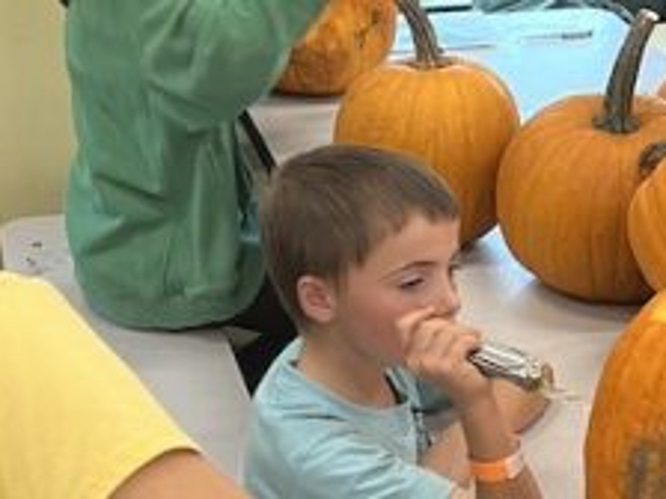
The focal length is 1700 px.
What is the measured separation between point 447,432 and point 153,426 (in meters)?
0.55

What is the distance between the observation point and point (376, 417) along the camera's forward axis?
1247mm

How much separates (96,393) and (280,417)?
43 cm

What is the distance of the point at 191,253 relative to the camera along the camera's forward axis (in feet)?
6.11

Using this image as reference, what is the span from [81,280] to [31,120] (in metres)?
0.78

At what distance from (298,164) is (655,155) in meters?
0.31

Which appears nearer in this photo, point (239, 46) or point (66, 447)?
point (66, 447)

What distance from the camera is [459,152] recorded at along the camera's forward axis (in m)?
1.61

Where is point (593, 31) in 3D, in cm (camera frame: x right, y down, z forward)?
(38, -32, 249)

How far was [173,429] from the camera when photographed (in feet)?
2.69

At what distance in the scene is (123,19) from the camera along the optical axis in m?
1.74

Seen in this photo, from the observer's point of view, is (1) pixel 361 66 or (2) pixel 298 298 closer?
(2) pixel 298 298

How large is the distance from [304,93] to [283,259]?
3.09ft

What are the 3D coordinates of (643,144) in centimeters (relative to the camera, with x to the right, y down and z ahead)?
(27, -9, 144)

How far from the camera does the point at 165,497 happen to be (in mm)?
804

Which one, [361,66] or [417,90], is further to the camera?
[361,66]

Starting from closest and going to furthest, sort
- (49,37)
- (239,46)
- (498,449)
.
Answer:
(498,449)
(239,46)
(49,37)

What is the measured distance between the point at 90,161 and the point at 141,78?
0.17 m

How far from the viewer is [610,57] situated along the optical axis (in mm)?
2350

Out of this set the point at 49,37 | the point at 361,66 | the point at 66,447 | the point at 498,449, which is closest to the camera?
the point at 66,447

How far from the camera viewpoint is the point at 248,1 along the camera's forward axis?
160cm

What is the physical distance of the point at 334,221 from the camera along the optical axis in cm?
124

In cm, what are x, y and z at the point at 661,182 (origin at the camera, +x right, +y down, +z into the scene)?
(25, -5, 129)
